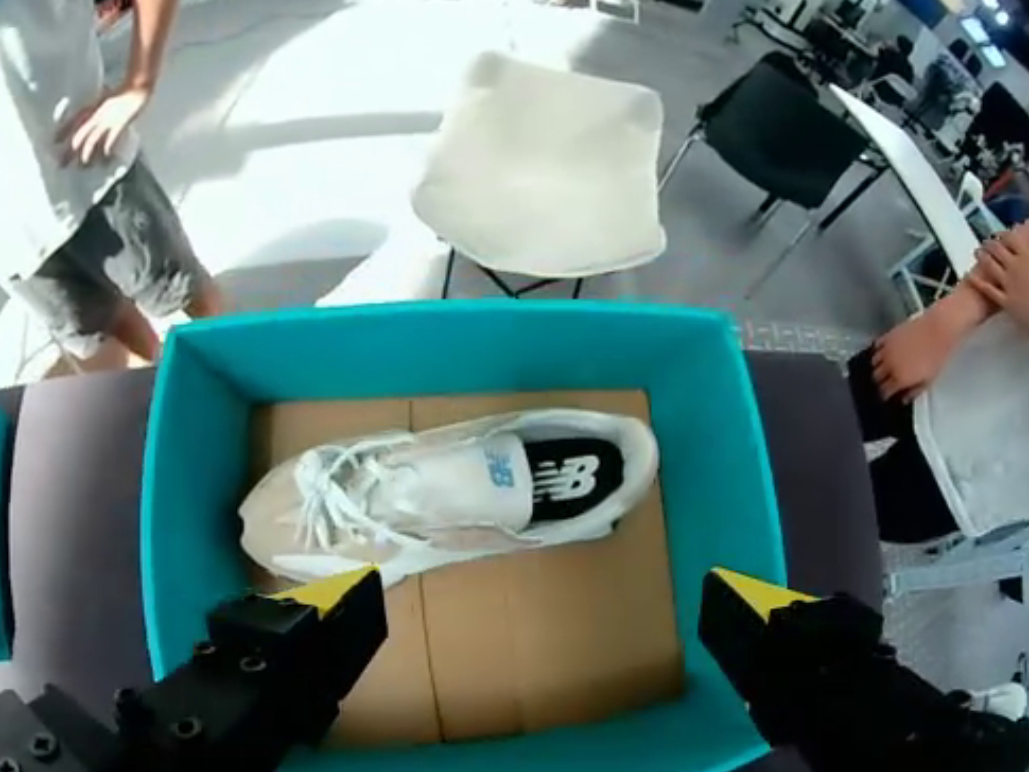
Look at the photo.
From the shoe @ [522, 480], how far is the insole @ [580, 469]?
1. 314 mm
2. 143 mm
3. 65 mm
3. 65 mm
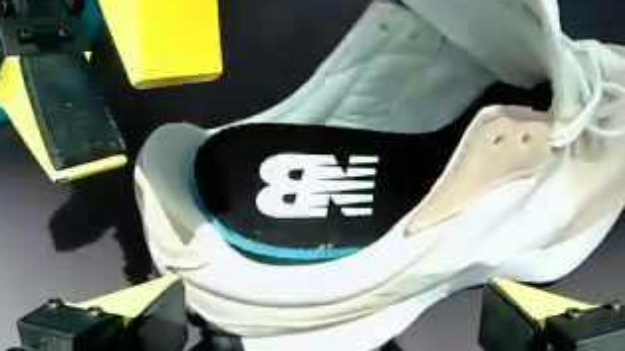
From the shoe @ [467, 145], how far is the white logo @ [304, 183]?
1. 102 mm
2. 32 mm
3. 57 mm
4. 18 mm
3. 57 mm
